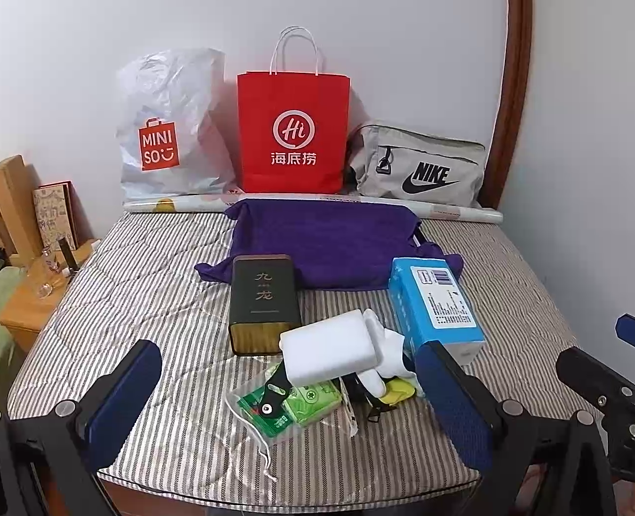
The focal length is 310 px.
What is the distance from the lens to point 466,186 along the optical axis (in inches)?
25.83

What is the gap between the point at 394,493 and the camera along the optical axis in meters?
0.228

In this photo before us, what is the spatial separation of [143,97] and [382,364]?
0.607 metres

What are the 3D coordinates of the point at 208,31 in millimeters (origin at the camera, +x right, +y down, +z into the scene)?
(-236, -519, 519)

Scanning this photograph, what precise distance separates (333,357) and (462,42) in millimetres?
819

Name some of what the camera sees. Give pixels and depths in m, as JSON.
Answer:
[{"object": "dark tin", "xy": [263, 301], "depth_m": 0.337}, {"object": "red paper bag", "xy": [294, 135], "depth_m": 0.596}, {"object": "purple towel", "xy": [328, 240], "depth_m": 0.548}, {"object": "white plastic shopping bag", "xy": [169, 125], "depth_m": 0.493}]

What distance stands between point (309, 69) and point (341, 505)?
2.581 ft

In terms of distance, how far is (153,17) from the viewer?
464 mm

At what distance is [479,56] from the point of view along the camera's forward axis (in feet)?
1.994

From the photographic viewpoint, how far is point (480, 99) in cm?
68.6

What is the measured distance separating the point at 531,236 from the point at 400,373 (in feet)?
2.213

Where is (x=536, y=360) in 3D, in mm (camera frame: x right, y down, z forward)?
(342, 156, 360)

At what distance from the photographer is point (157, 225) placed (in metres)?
0.554

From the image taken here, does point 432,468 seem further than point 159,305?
No

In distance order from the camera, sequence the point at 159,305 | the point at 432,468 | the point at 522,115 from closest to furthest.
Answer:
the point at 432,468, the point at 159,305, the point at 522,115

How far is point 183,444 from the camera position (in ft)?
0.806

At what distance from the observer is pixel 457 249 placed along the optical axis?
0.580m

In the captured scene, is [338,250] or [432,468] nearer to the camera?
[432,468]
